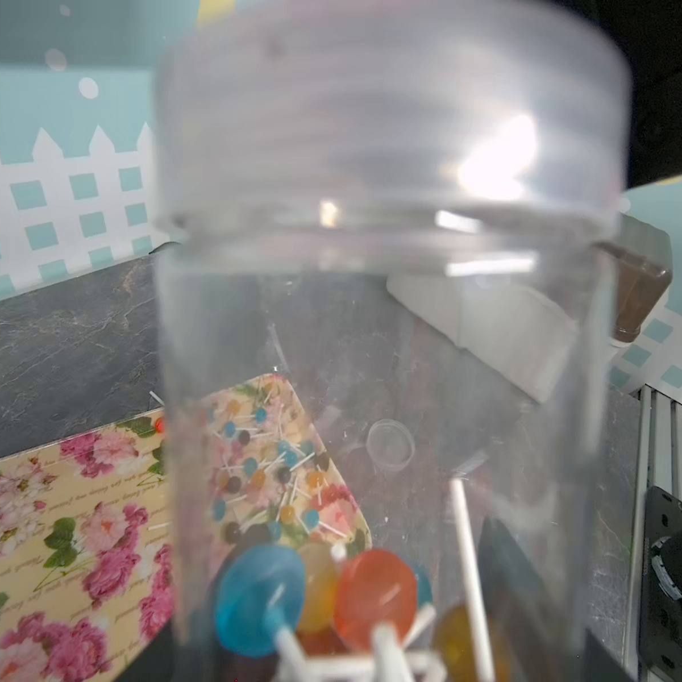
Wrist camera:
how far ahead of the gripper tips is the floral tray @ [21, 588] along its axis Roughly 10 cm.
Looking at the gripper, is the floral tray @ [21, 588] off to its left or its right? Left, that's it.
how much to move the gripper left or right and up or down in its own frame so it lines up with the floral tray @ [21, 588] The gripper should go 24 cm left and 18 cm down.
